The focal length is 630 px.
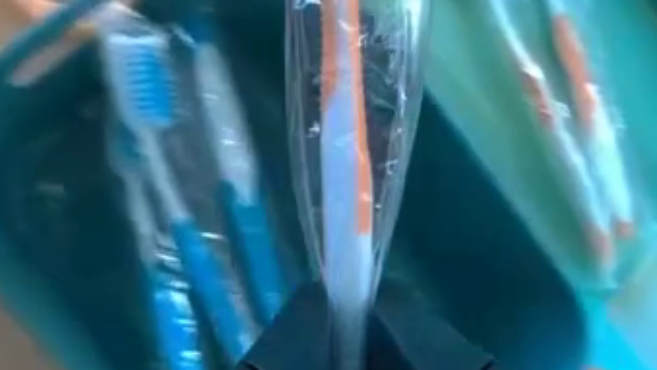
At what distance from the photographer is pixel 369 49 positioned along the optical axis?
106mm

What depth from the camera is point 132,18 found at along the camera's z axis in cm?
19.3

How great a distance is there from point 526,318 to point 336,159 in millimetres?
172

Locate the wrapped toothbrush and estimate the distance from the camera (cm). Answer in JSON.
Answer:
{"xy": [340, 283], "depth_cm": 9.9}

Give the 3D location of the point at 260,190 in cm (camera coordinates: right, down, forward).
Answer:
(-2.5, 0.2, 23.1)

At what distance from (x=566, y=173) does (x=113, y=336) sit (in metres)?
0.219

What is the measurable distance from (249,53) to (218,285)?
89 millimetres

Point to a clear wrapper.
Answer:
(342, 62)

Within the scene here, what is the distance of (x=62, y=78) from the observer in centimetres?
20.2

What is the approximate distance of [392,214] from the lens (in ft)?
0.353

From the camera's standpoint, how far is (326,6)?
103mm

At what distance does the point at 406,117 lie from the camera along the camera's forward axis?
0.359 ft

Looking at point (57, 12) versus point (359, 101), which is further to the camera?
point (57, 12)

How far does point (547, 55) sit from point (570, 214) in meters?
0.078

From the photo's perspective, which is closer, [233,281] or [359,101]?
[359,101]

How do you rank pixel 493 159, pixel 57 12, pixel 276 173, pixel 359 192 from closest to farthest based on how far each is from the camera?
pixel 359 192, pixel 57 12, pixel 276 173, pixel 493 159

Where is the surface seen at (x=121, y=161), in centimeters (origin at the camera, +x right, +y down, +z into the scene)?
(-7.6, -0.8, 22.5)

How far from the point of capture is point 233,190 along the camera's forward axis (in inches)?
8.80

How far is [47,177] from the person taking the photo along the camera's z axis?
230 mm

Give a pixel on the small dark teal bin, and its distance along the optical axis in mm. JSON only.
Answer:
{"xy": [49, 217], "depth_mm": 230}
